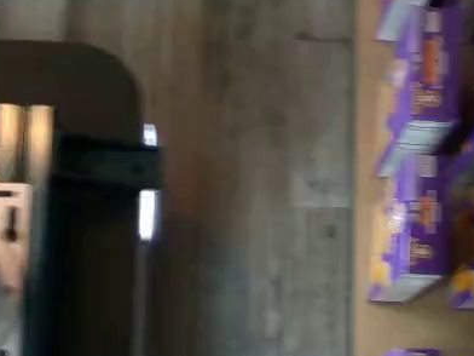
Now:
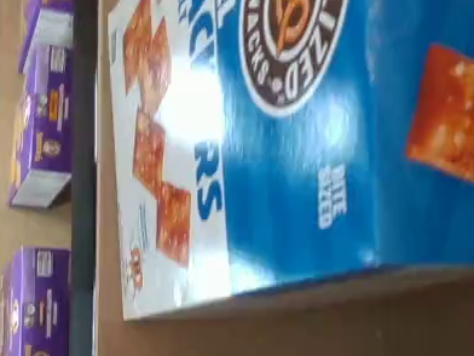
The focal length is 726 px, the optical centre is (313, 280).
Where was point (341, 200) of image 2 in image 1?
out of view
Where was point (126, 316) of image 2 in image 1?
out of view
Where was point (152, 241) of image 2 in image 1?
out of view
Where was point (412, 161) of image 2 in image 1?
out of view
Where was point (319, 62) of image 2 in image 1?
out of view
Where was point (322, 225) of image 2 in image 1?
out of view
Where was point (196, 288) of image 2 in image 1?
out of view
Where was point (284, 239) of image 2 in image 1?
out of view
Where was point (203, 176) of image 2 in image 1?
out of view
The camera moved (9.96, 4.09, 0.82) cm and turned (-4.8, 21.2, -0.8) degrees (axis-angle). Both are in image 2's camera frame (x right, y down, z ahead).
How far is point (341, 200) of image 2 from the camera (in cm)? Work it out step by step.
Match in image 1: out of view, so can't triangulate
Depth by eye ≈ 15.4 cm
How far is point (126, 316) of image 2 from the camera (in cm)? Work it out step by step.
Match in image 1: out of view, so can't triangulate
Depth by eye ≈ 32.4 cm
